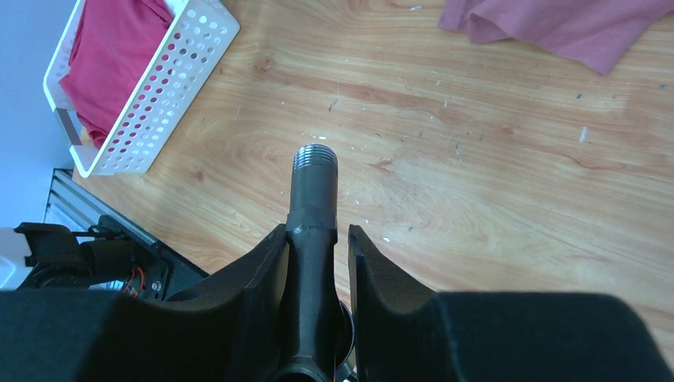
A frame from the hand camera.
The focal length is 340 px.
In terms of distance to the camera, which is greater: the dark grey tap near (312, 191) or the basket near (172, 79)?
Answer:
The basket
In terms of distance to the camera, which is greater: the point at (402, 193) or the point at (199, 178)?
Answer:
The point at (199, 178)
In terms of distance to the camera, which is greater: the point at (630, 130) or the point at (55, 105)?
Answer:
The point at (55, 105)
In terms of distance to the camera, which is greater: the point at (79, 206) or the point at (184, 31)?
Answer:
The point at (79, 206)
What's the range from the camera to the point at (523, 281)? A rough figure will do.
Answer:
266 mm
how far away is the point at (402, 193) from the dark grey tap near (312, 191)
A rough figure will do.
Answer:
198 mm
